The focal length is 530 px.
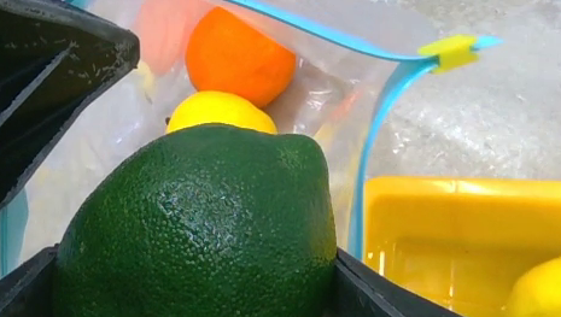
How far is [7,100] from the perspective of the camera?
12.7 cm

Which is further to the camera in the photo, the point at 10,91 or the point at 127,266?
the point at 10,91

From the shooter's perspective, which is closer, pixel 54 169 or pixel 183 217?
pixel 183 217

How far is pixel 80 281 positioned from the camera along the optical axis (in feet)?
0.350

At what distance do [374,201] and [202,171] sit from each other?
174 mm

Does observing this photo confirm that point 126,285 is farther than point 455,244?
No

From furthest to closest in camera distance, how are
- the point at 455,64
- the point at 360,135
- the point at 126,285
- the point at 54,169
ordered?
1. the point at 54,169
2. the point at 360,135
3. the point at 455,64
4. the point at 126,285

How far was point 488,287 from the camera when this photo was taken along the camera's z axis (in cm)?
29.9

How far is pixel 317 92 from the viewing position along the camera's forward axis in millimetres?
384

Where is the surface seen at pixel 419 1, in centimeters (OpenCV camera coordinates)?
(9.5, -11.0, 38.7)

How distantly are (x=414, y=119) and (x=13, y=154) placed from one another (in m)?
0.267

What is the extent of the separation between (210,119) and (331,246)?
0.201m

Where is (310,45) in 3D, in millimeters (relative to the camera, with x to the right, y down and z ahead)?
(21, -85, 402)

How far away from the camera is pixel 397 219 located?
0.290 meters

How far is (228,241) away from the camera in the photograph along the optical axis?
0.107 m

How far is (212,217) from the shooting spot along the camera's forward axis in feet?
0.354

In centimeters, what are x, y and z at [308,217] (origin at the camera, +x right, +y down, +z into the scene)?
(0.6, 1.3, 12.0)

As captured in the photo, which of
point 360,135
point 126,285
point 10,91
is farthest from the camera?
point 360,135

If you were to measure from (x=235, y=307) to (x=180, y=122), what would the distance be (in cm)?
22.6

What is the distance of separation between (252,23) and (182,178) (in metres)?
0.253

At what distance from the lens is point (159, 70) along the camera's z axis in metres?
0.441

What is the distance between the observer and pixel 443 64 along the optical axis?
0.170 metres

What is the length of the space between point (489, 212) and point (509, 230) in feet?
0.066
